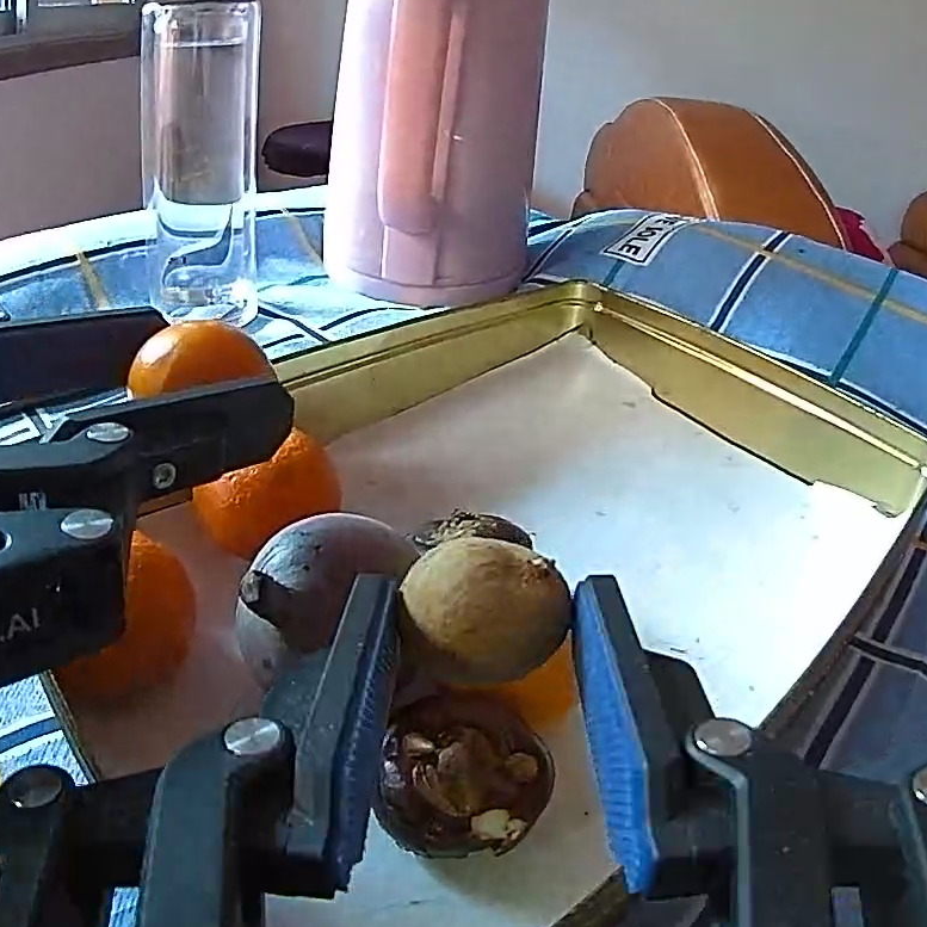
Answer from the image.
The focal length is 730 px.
**To bring the tan round fruit at [486, 611] horizontally closer to the orange at [241, 510], is moving it leftward in the image the wrong way?**
No.

**To tow the pink kettle farther from the orange at [241, 510], which way should the robot drag it, left or right?**
Right.

